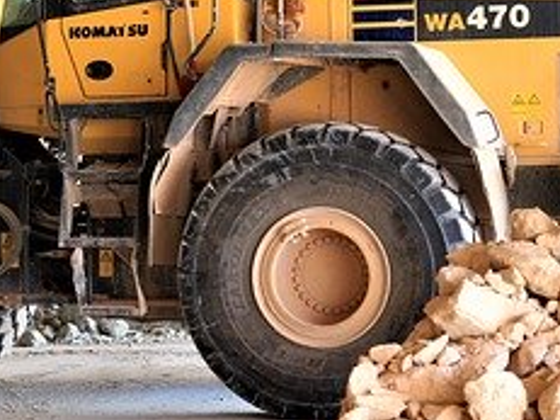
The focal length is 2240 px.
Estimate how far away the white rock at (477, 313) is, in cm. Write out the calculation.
Opposite edges: (446, 335), (518, 292)
True span ≈ 20.1 cm
Apparent span = sqrt((518 - 446)^2 + (335 - 292)^2) = 84 px
Distance from the camera = focal length * true span / apparent span = 2240 * 20.1 / 84 = 536.0 cm
